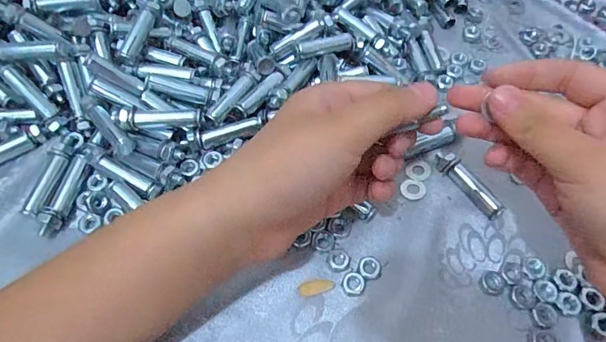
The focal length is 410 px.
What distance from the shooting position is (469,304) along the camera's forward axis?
0.793ft

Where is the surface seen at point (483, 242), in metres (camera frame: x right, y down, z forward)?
(0.114, 0.045, 0.261)

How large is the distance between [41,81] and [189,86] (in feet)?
0.328

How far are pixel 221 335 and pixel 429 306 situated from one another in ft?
0.395

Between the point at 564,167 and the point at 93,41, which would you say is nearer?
the point at 564,167

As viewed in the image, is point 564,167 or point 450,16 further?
point 450,16

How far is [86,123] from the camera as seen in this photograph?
28.8cm

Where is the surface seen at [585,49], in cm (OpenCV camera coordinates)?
(23.0, -9.9, 33.8)

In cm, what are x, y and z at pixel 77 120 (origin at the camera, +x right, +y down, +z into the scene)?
(-15.6, -3.5, 28.8)

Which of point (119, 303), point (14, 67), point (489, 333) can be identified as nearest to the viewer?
point (119, 303)

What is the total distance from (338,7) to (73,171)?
8.87 inches

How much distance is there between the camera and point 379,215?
0.268 meters

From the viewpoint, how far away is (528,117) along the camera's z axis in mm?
194

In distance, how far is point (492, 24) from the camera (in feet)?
1.161

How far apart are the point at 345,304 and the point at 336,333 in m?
0.017

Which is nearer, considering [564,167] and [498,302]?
[564,167]

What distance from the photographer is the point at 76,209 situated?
0.262 m

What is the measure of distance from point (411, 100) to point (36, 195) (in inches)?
9.23

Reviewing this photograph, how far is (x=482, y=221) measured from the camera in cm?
26.7

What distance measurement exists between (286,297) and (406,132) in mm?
116

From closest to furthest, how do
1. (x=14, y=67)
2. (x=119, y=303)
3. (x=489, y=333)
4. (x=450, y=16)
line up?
(x=119, y=303) < (x=489, y=333) < (x=14, y=67) < (x=450, y=16)

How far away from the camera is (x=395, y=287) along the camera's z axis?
24.6 cm

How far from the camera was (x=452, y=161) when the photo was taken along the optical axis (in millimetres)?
277
